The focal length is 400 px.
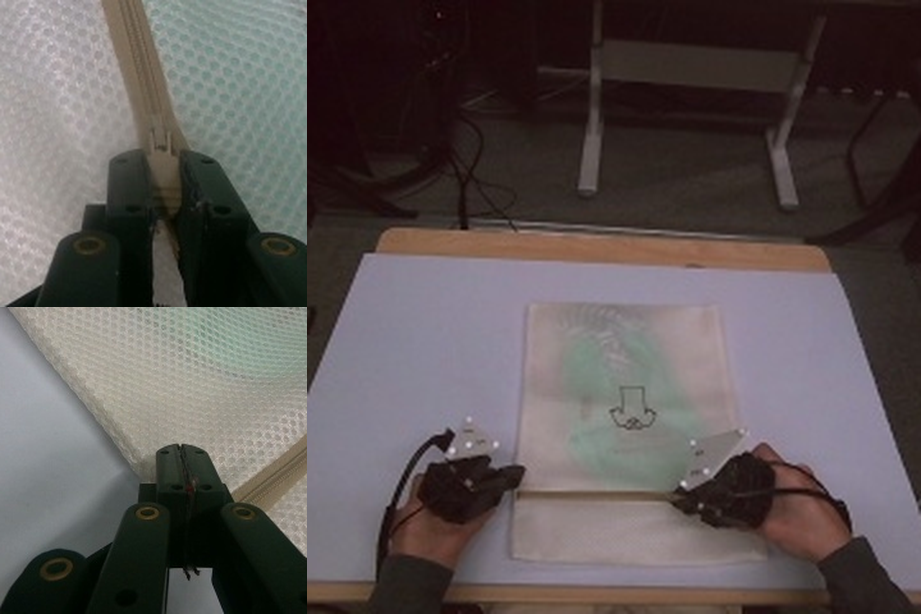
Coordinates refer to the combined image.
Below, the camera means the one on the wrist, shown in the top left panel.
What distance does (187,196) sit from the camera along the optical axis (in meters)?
0.09

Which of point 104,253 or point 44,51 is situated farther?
point 44,51

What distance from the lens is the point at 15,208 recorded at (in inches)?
4.96

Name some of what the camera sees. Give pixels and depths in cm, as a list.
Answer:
- zipper track (124, 24): 13.3 cm

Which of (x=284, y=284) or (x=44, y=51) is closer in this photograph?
(x=284, y=284)

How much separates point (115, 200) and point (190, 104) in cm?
5.7

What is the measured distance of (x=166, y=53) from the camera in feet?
0.42

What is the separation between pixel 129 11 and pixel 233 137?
0.06 meters

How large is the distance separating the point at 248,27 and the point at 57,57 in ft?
0.23

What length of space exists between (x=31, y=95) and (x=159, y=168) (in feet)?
0.20

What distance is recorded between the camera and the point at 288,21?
15.3 cm

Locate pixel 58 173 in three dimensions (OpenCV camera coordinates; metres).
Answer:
(-0.031, 0.007, 0.128)

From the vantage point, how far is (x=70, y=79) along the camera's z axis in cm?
13.4

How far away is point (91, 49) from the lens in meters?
0.14

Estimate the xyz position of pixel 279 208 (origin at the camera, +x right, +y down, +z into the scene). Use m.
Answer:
(0.041, 0.018, 0.133)

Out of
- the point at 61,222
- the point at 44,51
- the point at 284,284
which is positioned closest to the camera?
the point at 284,284

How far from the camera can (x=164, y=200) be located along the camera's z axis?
0.323 feet

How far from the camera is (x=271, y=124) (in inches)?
5.60
